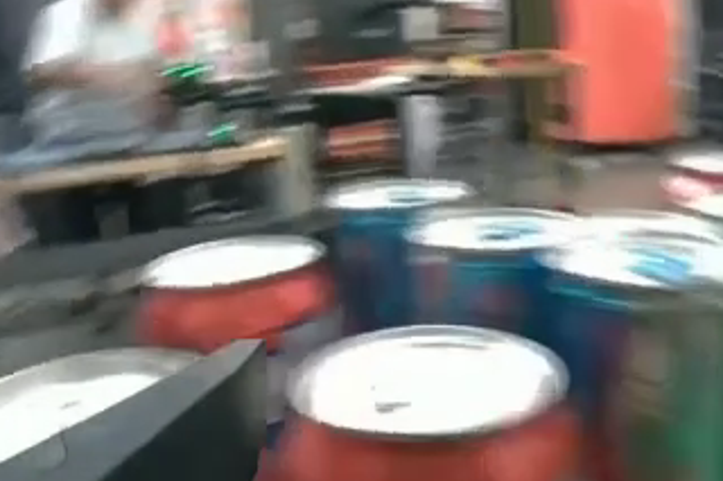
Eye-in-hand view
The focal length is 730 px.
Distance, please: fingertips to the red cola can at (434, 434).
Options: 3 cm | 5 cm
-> 5 cm
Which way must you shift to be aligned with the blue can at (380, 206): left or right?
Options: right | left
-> left
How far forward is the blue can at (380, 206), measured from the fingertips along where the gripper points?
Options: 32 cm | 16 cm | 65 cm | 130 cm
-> 16 cm
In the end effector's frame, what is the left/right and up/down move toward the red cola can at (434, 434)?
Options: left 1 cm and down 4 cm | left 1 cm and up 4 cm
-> left 1 cm and down 4 cm
